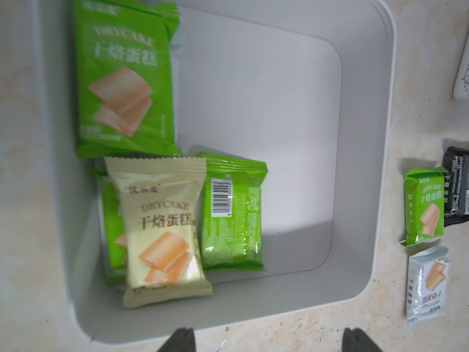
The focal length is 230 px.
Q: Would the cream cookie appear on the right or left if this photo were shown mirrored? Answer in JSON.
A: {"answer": "right"}
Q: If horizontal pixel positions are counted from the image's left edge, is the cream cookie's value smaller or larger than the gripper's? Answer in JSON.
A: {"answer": "smaller"}
